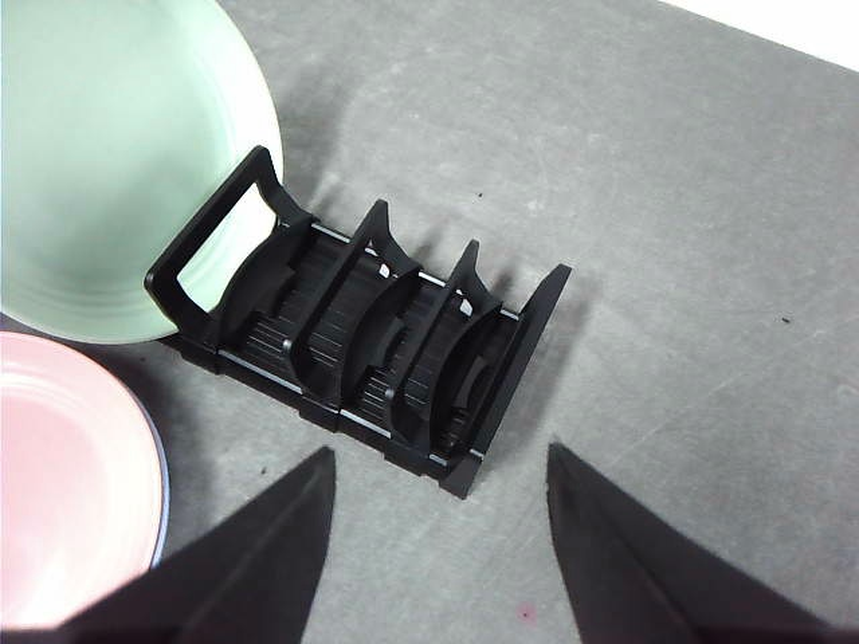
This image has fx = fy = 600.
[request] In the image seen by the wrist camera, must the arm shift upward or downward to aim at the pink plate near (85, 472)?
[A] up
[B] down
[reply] B
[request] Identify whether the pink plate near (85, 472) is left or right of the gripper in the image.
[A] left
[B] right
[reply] A
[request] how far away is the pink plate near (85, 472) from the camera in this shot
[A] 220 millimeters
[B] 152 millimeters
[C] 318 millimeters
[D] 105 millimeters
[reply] C
